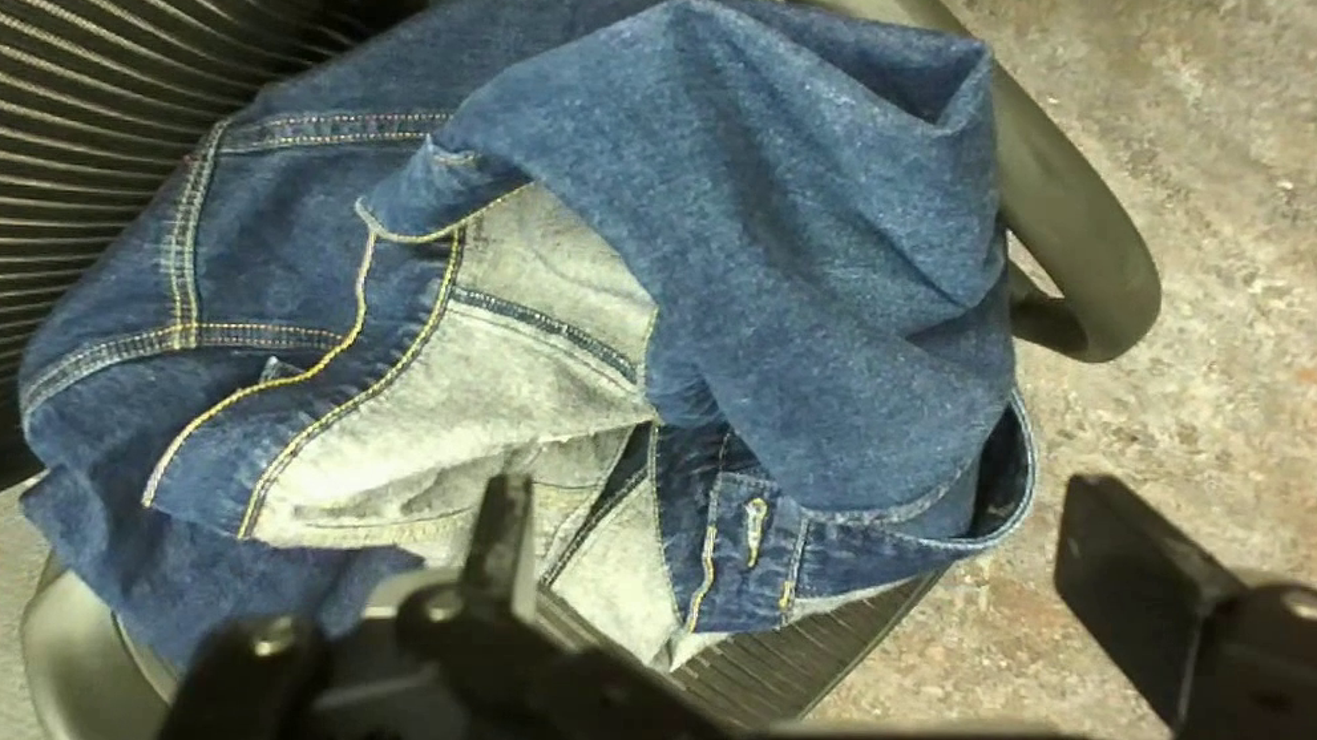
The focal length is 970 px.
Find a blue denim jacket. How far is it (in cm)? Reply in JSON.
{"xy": [811, 206], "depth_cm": 29.3}
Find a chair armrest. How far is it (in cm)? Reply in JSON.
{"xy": [1090, 284], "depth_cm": 32.6}
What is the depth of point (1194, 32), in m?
0.911
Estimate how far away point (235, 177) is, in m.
0.398
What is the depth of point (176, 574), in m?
0.432
